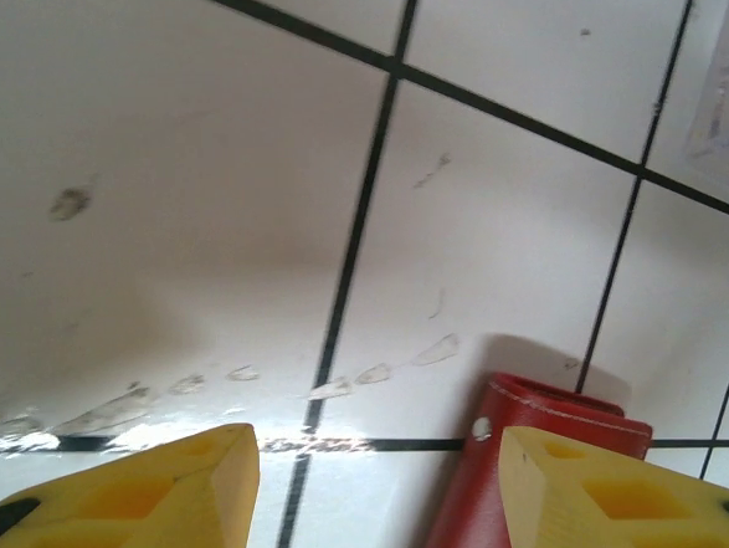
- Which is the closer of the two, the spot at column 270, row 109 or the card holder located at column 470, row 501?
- the spot at column 270, row 109
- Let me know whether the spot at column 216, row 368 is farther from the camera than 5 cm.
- yes
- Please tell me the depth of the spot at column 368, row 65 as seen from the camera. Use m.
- 0.118 m
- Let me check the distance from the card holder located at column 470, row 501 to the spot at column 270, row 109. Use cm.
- 11.9 cm
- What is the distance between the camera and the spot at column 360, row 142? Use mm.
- 121 mm
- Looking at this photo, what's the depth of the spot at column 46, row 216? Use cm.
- 9.6 cm
